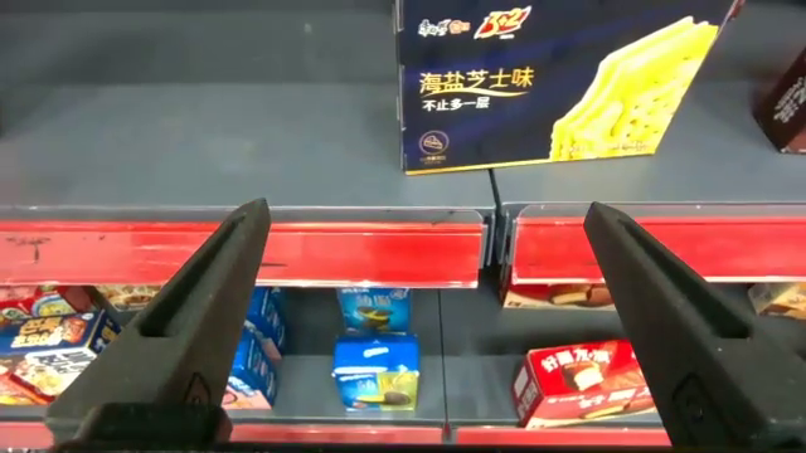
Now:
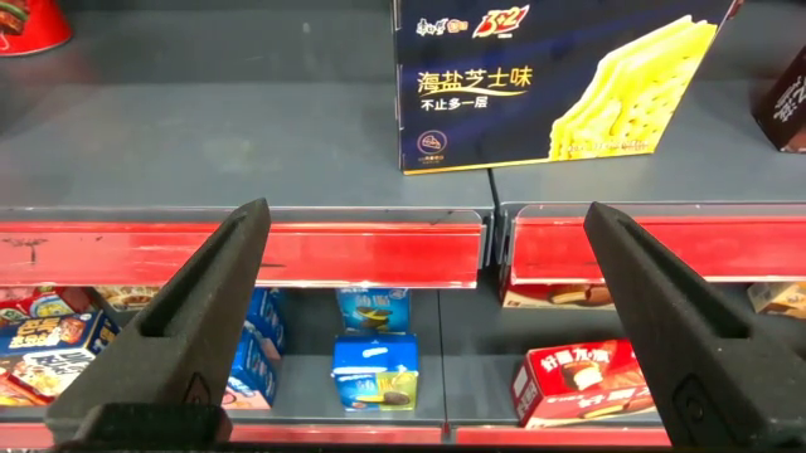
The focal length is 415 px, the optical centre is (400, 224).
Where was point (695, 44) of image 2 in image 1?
[696, 45]
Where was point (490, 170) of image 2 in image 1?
[491, 170]
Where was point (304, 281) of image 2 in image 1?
[305, 280]
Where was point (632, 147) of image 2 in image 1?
[633, 148]
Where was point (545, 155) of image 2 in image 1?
[546, 155]
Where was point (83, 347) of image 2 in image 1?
[85, 347]
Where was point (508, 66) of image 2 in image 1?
[509, 66]
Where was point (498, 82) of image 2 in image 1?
[499, 83]
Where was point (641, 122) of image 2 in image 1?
[642, 123]
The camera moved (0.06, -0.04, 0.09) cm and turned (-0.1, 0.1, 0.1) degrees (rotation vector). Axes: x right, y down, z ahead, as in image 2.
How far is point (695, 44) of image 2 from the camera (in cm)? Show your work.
In image 1: (696, 45)
Lens distortion: small
Corrected for the turn = (696, 45) rotated by (0.1, -0.1, -0.1) degrees = (695, 44)
Shift in x = 695 - 695 = 0 px, too small to triangulate
Depth ≈ 21.0 cm
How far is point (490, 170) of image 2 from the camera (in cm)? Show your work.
In image 1: (491, 170)
Lens distortion: small
Corrected for the turn = (491, 170) rotated by (0.1, -0.1, -0.1) degrees = (490, 169)
Shift in y = 169 - 170 = -1 px, too small to triangulate
Depth ≈ 25.7 cm
